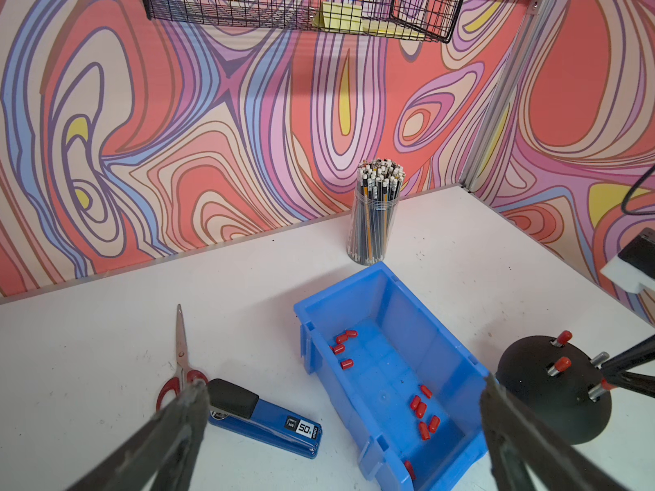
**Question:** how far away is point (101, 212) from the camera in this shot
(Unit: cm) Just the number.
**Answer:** 48.4

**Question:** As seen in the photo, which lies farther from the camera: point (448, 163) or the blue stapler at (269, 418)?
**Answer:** point (448, 163)

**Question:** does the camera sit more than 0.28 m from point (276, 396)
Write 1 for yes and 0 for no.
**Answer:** 1

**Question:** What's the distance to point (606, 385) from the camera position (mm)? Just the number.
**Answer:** 287

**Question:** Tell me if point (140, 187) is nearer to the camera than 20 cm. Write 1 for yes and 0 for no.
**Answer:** 0

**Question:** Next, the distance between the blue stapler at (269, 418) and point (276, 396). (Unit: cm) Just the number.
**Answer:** 6.0

